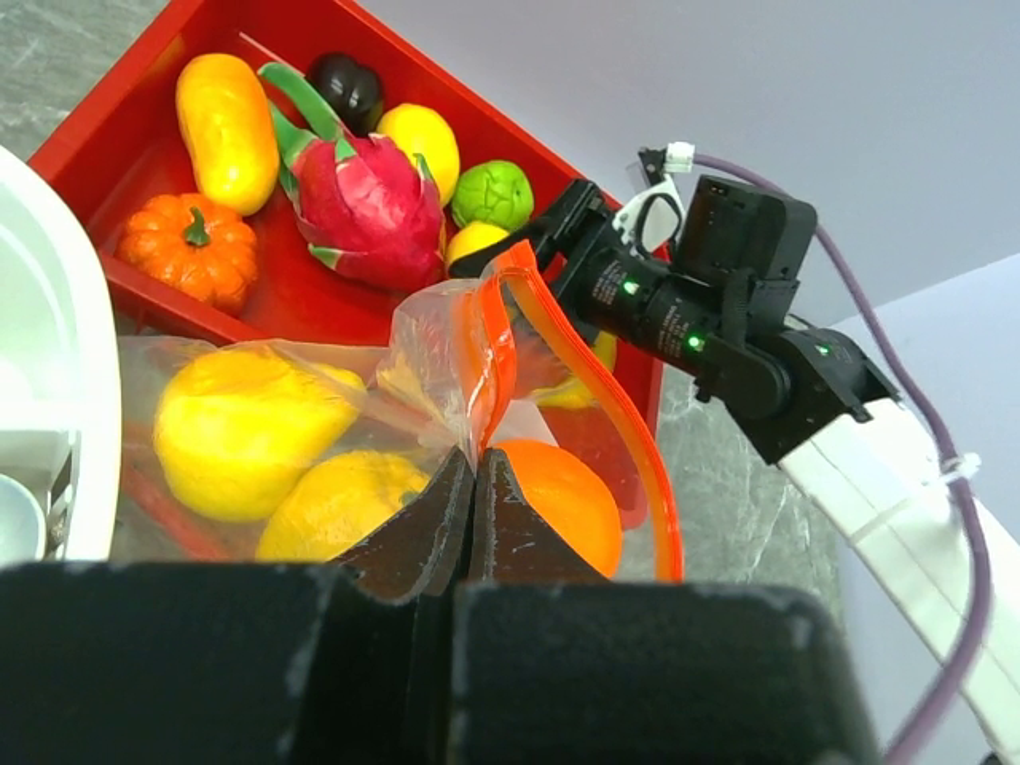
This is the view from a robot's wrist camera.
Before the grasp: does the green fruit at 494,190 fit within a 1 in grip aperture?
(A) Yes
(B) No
B
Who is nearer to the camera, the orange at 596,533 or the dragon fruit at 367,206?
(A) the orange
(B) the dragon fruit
A
